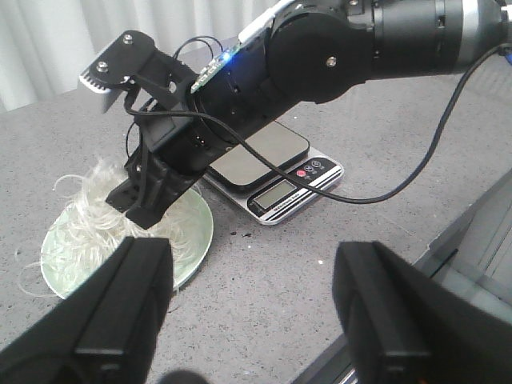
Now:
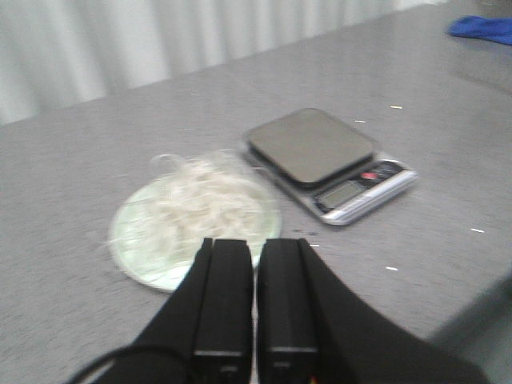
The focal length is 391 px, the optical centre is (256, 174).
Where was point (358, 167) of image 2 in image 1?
[292, 166]
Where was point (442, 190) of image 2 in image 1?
[368, 182]
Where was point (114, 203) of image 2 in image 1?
[46, 219]
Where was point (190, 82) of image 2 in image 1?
hidden
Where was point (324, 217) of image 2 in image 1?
[257, 217]
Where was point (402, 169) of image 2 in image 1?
[331, 164]
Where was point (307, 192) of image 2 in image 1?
[243, 194]
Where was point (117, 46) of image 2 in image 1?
[42, 49]
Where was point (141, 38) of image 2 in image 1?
[67, 41]
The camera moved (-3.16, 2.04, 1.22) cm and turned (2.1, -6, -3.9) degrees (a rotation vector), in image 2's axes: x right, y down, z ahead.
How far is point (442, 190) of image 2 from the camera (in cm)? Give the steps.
Same point in image 1: (368, 182)
Lens distortion: small
Without the rotation = (368, 182) rotated by (-2.1, 6, 3.9) degrees = (413, 206)
Disparity in x = 413 - 442 = -29 px
Pixels from centre = 413 - 256 = 157 px
Depth = (focal length · move right - pixels from centre · move ahead) / disparity = (391 · (-3.16) - 157 · 1.22) / (-29) = (-1235.56 - 191.54) / (-29) = -1427.1 / (-29) = 49.2 cm
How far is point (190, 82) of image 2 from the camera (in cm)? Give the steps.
Same point in image 1: hidden, so can't triangulate
Depth ≈ 77.3 cm
